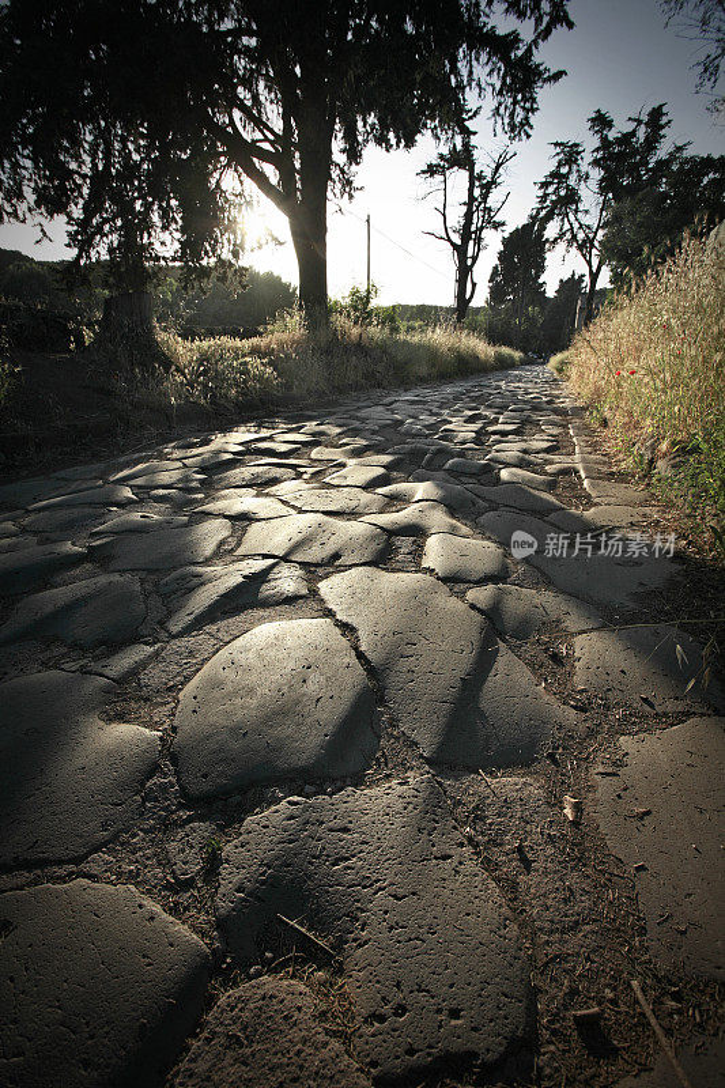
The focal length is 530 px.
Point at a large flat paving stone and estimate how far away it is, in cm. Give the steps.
Position in the image: (445, 671)
Endpoints: (333, 575), (535, 755)
Size in pixels = sqrt((535 - 333)**2 + (755 - 575)**2) = 271 px
Physical size ~ 64.1 cm
Depth = focal length * physical size / size in pixels = 530 * 64.1 / 271 = 125.4 cm
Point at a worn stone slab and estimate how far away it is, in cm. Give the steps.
Position in the image: (672, 838)
Endpoints: (661, 732), (688, 971)
Size in pixels = sqrt((688 - 661)**2 + (971 - 732)**2) = 241 px
Physical size ~ 46.8 cm
Depth = focal length * physical size / size in pixels = 530 * 46.8 / 241 = 102.9 cm
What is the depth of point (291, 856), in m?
1.011
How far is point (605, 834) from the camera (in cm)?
104.1
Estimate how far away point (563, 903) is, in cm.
97.8
